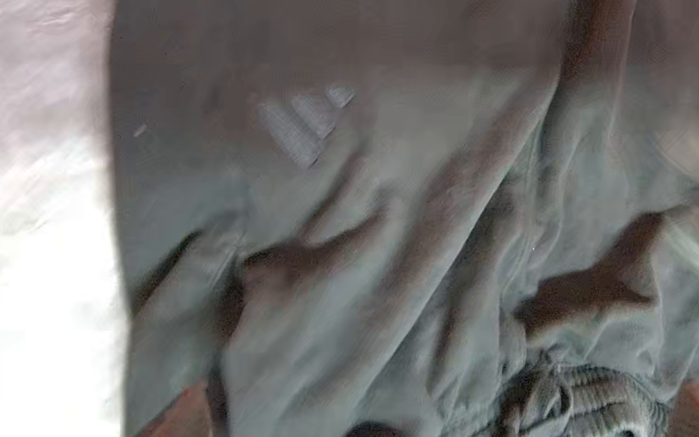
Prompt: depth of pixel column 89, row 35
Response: 249 mm

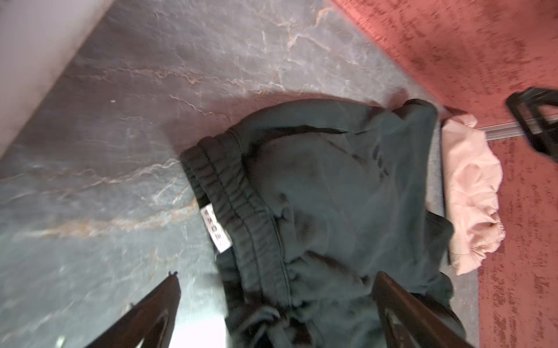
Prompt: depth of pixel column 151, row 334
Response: 78 mm

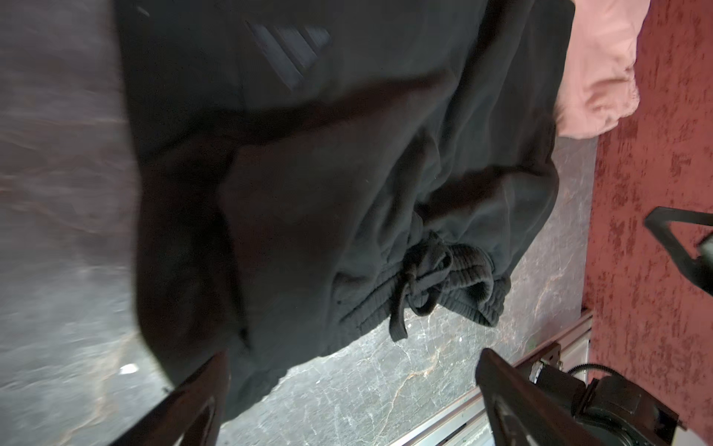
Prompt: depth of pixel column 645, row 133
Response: 533 mm

